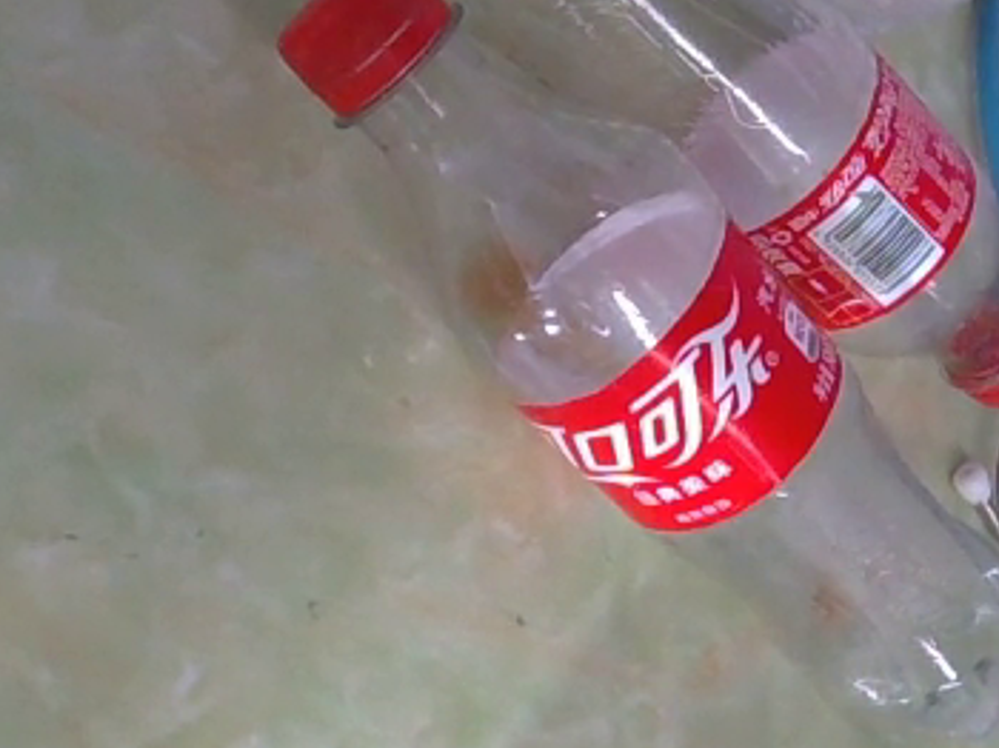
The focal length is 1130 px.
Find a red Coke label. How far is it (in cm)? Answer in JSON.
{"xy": [717, 415], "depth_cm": 22.6}
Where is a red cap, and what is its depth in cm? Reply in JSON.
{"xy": [375, 21], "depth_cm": 19.5}
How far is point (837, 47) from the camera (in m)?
0.25
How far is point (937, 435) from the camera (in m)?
0.37
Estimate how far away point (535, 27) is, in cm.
22.6
